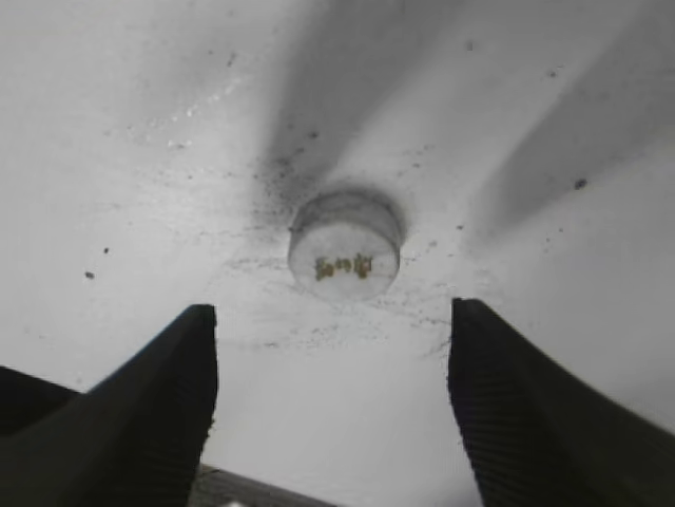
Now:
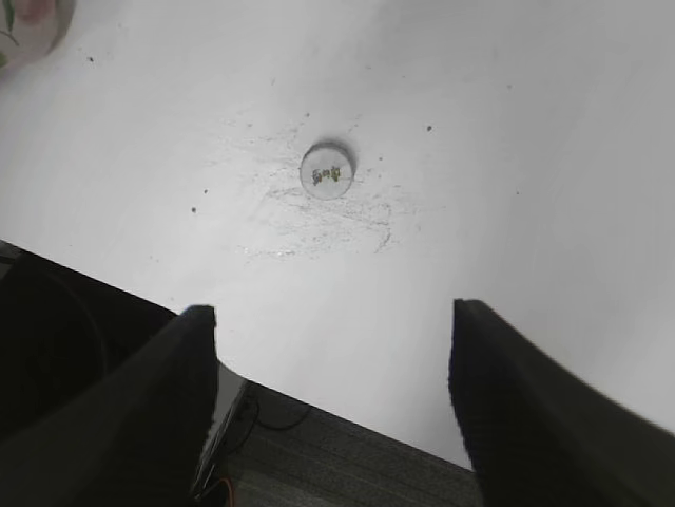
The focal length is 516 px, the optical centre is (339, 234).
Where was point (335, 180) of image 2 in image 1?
[362, 276]
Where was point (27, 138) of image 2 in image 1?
out of view
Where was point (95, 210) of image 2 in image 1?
out of view
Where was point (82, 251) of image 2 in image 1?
out of view
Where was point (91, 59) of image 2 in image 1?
out of view
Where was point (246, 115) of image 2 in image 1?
[172, 125]
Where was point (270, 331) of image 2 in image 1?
[239, 427]
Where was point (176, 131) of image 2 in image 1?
[24, 144]
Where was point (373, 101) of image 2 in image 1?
[466, 121]
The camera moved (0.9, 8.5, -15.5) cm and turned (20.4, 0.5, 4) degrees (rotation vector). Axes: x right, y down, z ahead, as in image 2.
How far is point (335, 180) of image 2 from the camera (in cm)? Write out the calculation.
Match in image 1: (362, 276)
Lens distortion: small
Without the rotation = (362, 276) rotated by (-20.4, -0.5, -4) degrees = (370, 473)
Parallax in y = 473 - 180 = 293 px
Pixels from centre = 473 - 234 = 239 px
Depth = (focal length * move down - pixels from centre * move ahead) / parallax = (516 * 8.5 - 239 * (-15.5)) / 293 = (4386 - (-3704.5)) / 293 = 8090.5 / 293 = 27.6 cm
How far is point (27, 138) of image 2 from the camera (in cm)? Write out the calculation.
Match in image 1: out of view, so can't triangulate
Depth: about 28.6 cm
